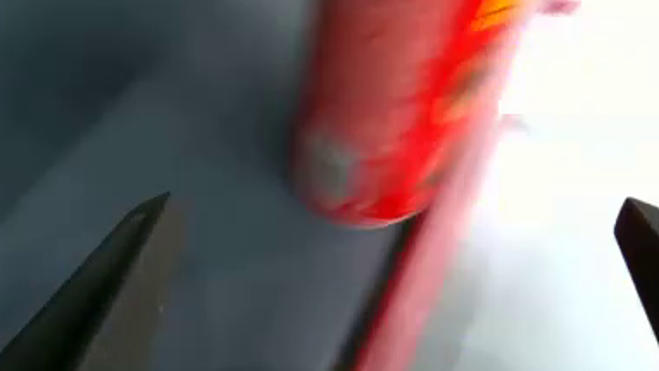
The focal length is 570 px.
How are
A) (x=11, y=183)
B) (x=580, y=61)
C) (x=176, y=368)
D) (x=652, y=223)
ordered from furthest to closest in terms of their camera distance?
(x=580, y=61) > (x=11, y=183) > (x=176, y=368) > (x=652, y=223)

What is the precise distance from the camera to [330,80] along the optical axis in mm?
197

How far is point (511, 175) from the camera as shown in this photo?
1520mm

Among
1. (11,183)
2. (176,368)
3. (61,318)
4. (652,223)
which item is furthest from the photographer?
(11,183)

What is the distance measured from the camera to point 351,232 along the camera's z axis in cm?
24.1

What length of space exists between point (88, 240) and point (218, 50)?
0.386ft

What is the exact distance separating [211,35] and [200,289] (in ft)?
0.461

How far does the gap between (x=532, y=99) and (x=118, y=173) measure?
1.617 metres

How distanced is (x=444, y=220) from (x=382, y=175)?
65 millimetres

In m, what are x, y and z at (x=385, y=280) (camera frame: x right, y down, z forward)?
(0.024, 0.040, 0.231)

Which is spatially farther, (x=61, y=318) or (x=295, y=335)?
(x=295, y=335)

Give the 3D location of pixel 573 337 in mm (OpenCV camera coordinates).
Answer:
(571, 354, 1264)

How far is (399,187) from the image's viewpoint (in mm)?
227

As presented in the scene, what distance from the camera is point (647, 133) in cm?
155.4

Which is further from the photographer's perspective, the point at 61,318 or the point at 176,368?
the point at 176,368

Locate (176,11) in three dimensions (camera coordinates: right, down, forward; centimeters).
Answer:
(-7.8, -8.9, 30.5)

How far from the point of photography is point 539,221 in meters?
1.445

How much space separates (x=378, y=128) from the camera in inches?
7.90

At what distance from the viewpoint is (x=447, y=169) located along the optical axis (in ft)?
0.891

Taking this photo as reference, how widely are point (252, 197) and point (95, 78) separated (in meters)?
0.097

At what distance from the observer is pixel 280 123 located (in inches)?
10.69

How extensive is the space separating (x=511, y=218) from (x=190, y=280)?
1324mm

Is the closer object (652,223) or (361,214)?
(652,223)
